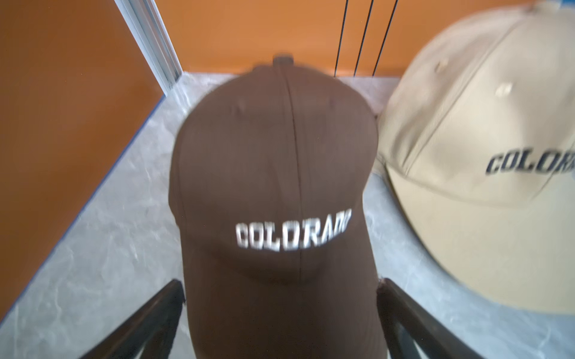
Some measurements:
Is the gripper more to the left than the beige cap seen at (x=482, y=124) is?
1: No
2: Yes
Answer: 2
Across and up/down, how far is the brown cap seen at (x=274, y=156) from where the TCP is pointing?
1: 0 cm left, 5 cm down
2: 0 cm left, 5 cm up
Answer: 2
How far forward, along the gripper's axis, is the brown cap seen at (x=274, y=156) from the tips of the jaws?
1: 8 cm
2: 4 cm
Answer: 2
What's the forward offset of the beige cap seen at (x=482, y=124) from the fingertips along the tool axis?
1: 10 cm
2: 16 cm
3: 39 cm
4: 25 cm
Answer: 1
